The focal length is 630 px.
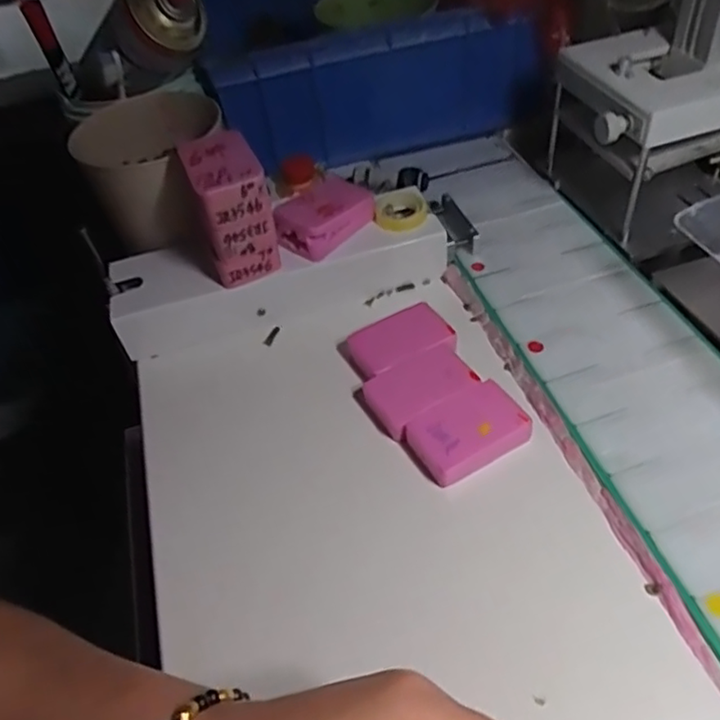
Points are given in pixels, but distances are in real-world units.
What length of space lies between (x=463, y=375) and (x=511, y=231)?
17.1 cm

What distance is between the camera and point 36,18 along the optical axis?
0.500 metres

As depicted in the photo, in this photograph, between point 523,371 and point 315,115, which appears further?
point 315,115

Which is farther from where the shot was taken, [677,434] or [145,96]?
[145,96]

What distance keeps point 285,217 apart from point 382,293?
9.7 centimetres

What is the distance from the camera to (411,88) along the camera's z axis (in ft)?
1.998

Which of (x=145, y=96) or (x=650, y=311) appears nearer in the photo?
(x=650, y=311)

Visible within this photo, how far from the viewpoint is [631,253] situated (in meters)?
0.500

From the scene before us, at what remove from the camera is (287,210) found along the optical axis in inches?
18.67

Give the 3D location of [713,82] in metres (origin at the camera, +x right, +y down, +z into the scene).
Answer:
(0.249, -0.196, 0.446)

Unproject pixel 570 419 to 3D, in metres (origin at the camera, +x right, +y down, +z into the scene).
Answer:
(0.131, 0.037, 0.395)

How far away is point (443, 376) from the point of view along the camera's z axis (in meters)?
0.419

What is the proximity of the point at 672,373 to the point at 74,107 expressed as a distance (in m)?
0.524

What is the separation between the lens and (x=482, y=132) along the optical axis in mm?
657

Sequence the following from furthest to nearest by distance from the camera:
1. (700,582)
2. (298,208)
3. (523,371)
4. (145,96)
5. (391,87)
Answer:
(391,87) → (145,96) → (298,208) → (523,371) → (700,582)

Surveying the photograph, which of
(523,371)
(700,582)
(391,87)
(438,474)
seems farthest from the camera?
(391,87)

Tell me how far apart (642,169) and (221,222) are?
0.305 metres

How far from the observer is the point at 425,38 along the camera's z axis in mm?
557

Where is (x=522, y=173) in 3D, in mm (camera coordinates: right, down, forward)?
(154, -177, 602)

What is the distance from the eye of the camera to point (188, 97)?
531 millimetres

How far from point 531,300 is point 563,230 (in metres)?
0.088

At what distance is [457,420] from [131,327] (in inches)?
9.68

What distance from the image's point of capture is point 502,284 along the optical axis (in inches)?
19.24
